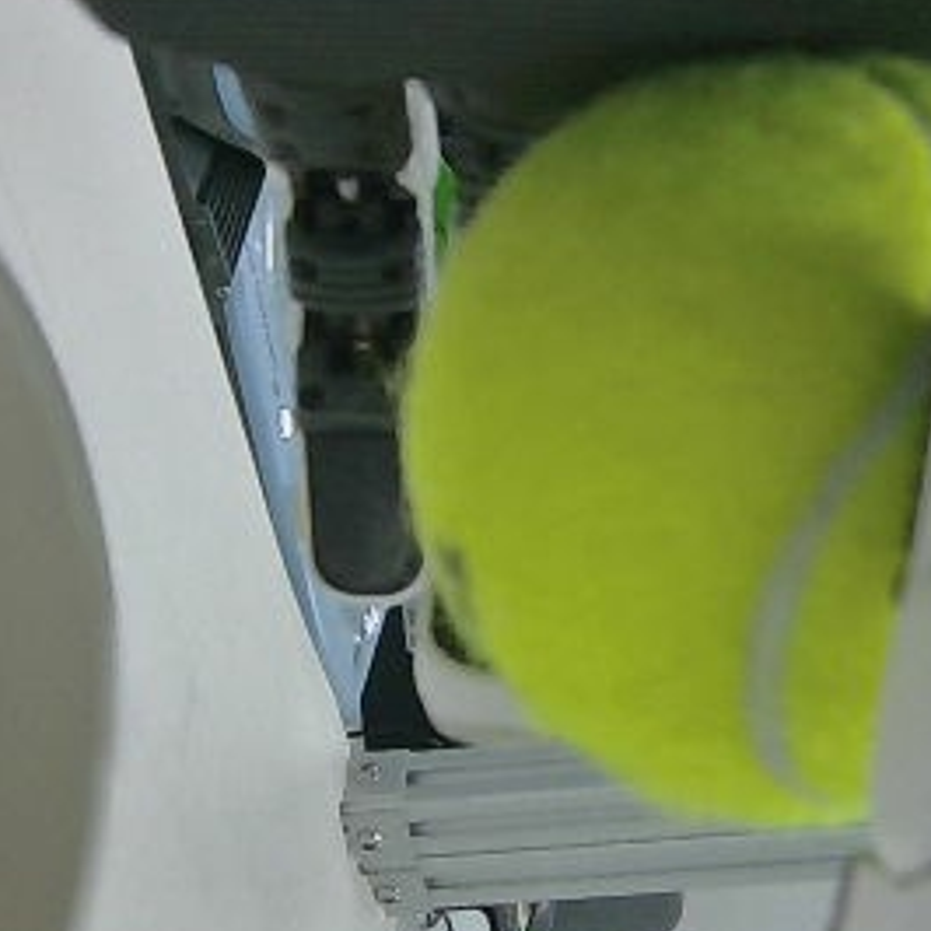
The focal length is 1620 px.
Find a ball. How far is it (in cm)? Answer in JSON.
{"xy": [691, 449], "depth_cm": 9.9}
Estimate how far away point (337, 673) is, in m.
0.821
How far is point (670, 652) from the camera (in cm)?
10.4
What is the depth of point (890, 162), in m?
0.097
